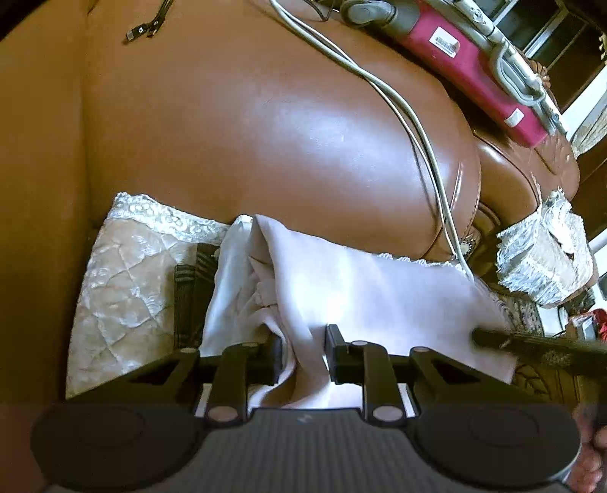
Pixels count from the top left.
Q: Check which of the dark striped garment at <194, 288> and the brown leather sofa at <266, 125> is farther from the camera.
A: The brown leather sofa.
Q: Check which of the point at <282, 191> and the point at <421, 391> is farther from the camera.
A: The point at <282, 191>.
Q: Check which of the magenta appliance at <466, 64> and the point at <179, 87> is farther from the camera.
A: The magenta appliance at <466, 64>.
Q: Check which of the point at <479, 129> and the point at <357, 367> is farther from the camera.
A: The point at <479, 129>.
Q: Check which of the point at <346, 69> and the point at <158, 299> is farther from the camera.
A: The point at <346, 69>.
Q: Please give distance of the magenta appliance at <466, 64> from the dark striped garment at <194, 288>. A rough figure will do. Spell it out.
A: Forty-seven centimetres.
